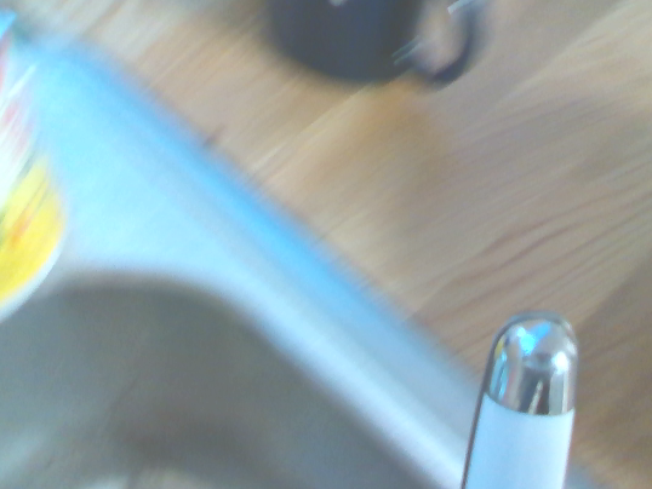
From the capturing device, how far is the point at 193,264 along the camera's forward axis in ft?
1.107

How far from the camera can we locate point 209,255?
0.339 meters

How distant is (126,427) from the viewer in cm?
38.2

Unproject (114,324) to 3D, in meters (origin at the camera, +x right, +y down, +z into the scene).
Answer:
(-0.101, 0.039, 0.350)

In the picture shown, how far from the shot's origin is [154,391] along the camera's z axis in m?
0.370

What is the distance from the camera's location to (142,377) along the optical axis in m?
0.366

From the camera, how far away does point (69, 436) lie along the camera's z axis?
0.378 metres

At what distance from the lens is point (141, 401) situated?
37.4 cm

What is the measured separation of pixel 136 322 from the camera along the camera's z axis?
0.350 meters

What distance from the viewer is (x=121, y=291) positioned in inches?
13.48
